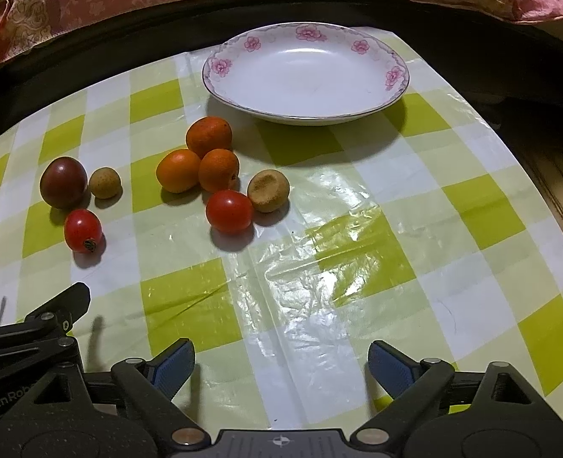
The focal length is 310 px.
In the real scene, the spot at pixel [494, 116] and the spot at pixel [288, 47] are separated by 72.3cm, point to point.
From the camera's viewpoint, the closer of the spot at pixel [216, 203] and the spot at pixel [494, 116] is the spot at pixel [216, 203].
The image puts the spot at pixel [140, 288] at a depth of 18.2cm.
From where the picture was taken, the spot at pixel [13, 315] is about 16.7cm away.
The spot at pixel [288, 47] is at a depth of 30.3cm.
